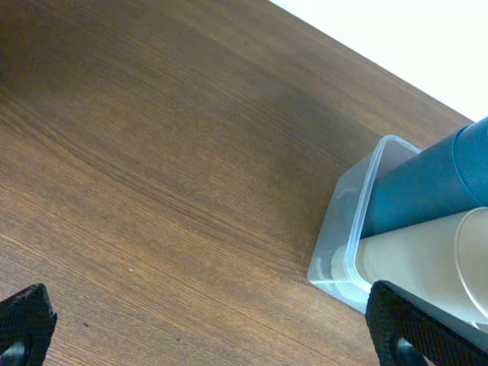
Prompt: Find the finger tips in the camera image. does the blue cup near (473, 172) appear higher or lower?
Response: higher

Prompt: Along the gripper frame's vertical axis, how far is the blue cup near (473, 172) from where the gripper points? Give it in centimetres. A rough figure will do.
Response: down by 4

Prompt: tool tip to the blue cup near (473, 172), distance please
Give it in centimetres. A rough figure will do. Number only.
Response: 28

